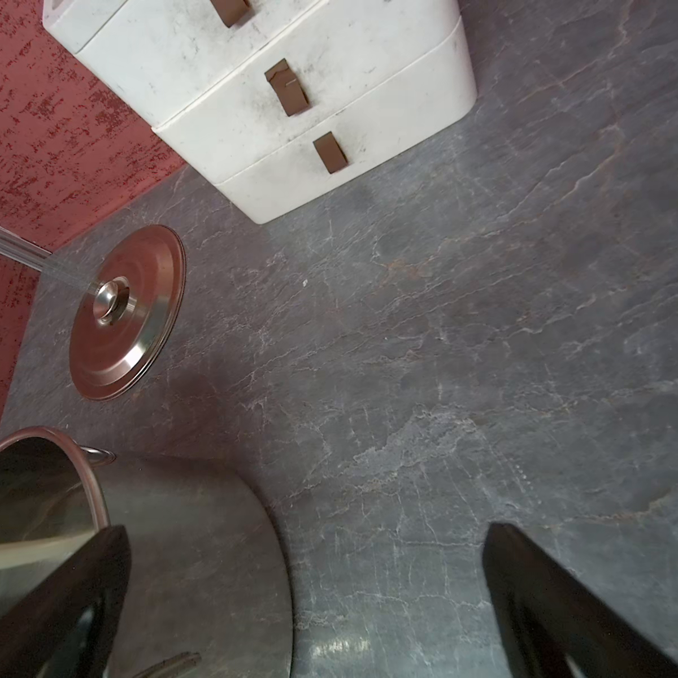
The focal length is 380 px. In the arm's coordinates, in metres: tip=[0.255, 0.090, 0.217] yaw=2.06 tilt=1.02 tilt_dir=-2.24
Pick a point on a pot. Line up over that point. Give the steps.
Pot: at (187, 557)
Spot straight below the gripper: (472, 532)
Offset right in the picture ≈ -0.145 m
Offset up in the picture ≈ -0.015 m
Picture right, in the arm's axes = (cos(yaw), sin(yaw)) = (cos(2.06), sin(2.06)) = (-0.470, 0.883)
Picture up, in the arm's axes = (-sin(yaw), cos(yaw)) = (-0.883, -0.470)
Move = offset right * picture right + offset up * picture up = -0.145 * (-0.470, 0.883) + (-0.015) * (-0.883, -0.470) = (0.081, -0.121) m
Goal = tip + move = (0.255, 0.090) + (0.081, -0.121) = (0.336, -0.031) m
Distance to move = sqrt(0.081^2 + (-0.121)^2) = 0.146 m
Lined up to begin with (within 0.02 m)? 0.146 >= 0.02, so no
